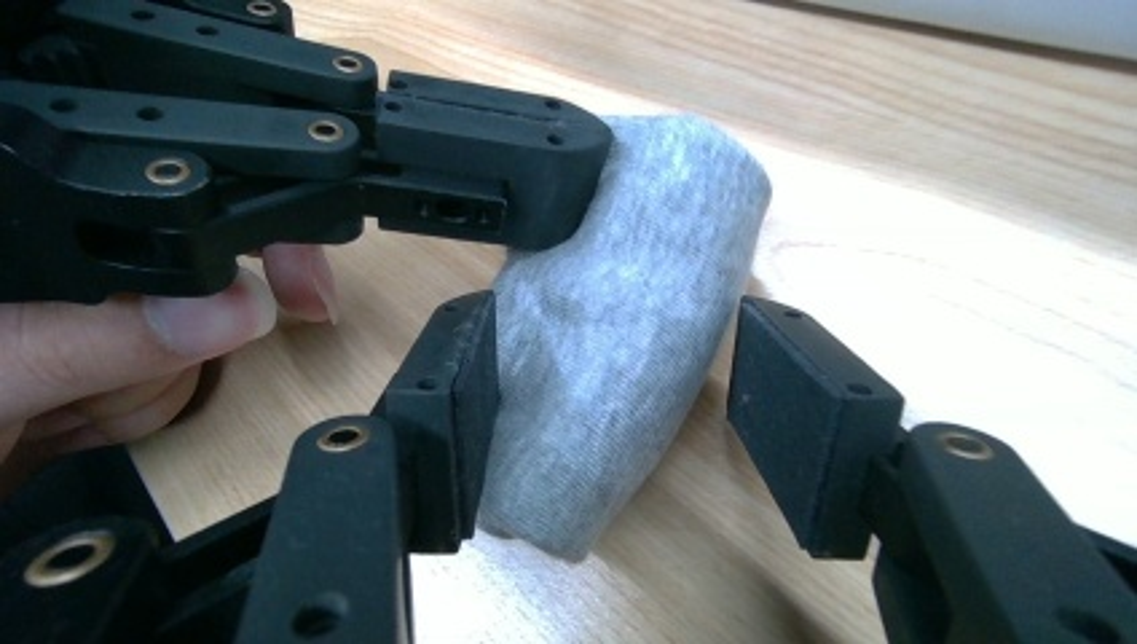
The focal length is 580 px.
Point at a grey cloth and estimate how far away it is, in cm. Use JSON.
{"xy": [618, 301], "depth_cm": 10.1}
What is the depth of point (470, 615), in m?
0.11
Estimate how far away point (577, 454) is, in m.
0.09
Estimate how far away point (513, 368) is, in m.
0.09
